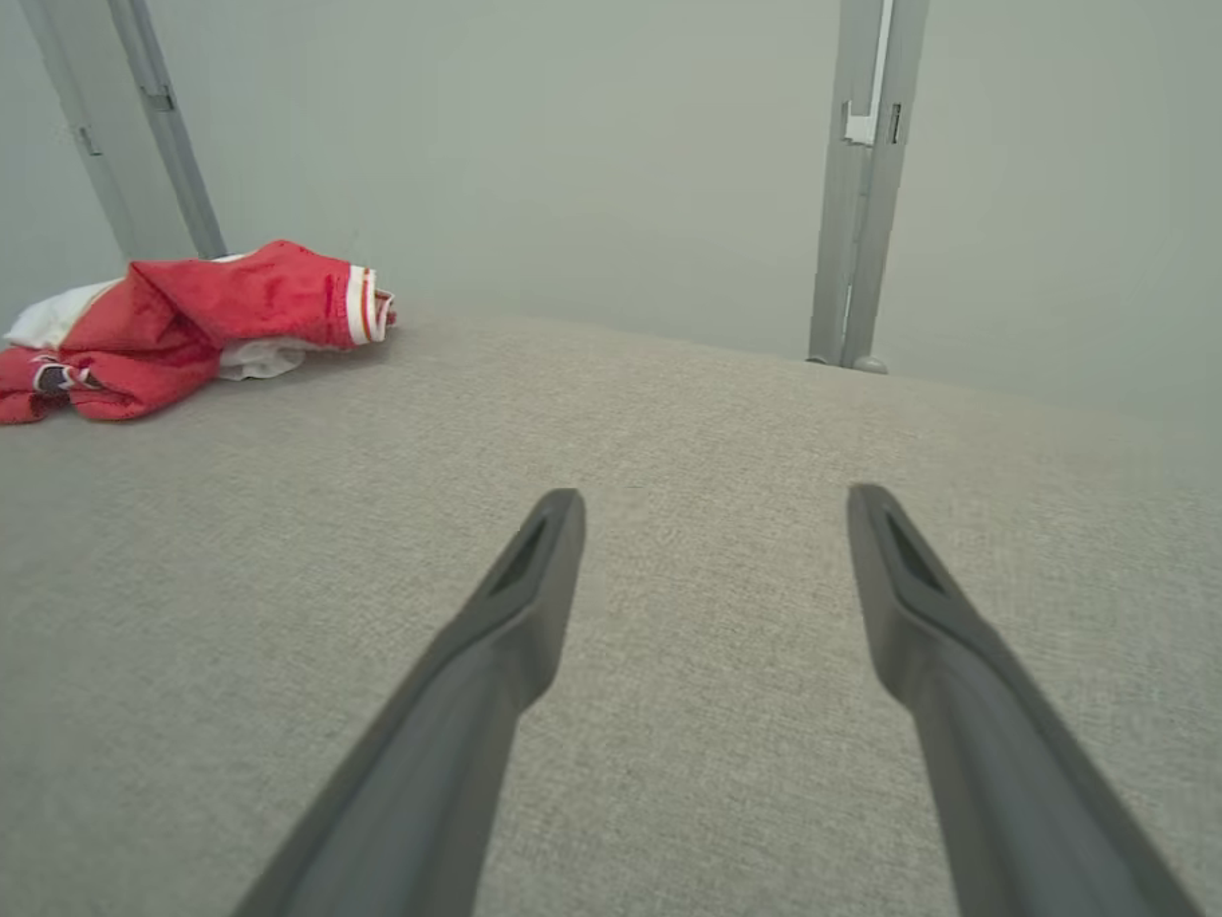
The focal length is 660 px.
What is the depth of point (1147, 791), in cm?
19.0
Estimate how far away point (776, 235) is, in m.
0.684
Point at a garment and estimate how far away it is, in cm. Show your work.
Pixel: (129, 339)
Edge pixels: (157, 262), (195, 388)
Span in pixels = √((195 - 157)² + (388 - 262)²) = 132 px
Physical span ≈ 7.1 cm
Distance = focal length · physical span / span in pixels = 660 · 7.1 / 132 = 35.5 cm
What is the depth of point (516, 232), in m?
0.790
